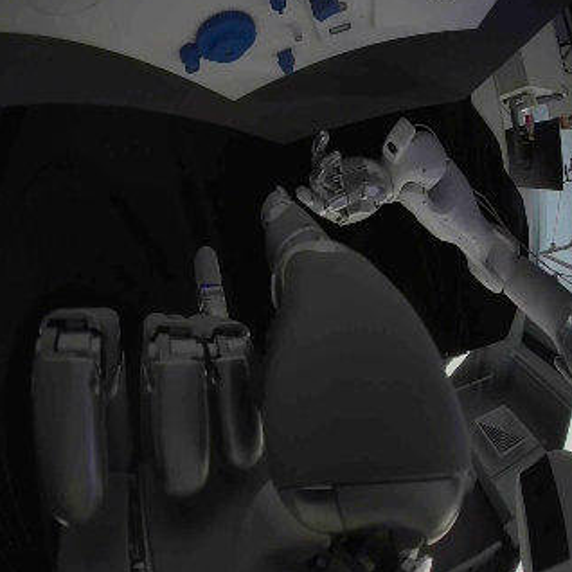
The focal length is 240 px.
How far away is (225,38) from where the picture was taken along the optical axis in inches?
7.20

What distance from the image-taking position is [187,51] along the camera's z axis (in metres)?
0.188

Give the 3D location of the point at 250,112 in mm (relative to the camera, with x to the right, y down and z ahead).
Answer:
(-70, -298, 465)

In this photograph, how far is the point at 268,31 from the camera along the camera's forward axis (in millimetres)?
210

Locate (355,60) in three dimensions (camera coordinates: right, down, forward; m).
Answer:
(0.116, -0.285, 0.314)

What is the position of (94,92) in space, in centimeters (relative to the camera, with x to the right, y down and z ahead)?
(-21.6, -18.3, 18.8)

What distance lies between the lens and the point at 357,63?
328 millimetres

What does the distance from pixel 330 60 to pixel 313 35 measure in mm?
90

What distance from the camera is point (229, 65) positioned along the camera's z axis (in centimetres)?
25.8

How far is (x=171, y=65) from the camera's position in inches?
8.24

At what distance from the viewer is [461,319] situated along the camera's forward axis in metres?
1.193

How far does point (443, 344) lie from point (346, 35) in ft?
4.523

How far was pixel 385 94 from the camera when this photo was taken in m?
0.487

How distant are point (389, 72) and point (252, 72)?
0.871ft

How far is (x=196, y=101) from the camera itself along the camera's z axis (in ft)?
1.107

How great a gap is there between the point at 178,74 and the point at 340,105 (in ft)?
1.423
